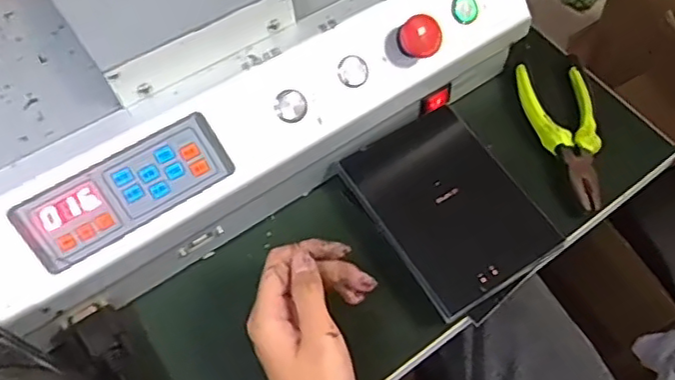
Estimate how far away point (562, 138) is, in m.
0.486
